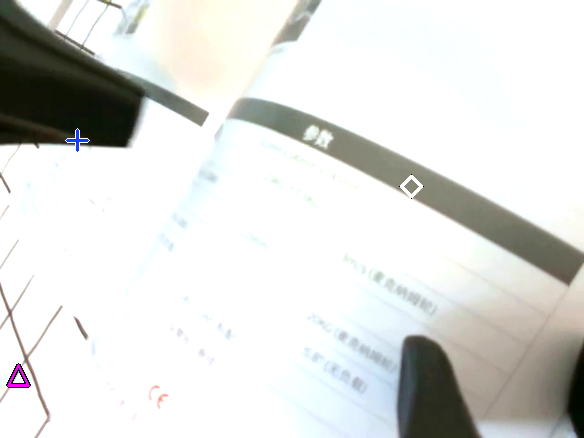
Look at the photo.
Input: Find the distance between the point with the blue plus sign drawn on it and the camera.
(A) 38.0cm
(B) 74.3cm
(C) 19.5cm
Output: C
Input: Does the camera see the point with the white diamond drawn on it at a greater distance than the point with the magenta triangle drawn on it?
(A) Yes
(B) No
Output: B
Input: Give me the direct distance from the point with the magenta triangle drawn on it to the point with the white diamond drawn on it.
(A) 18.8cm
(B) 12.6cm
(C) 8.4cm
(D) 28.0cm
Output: D
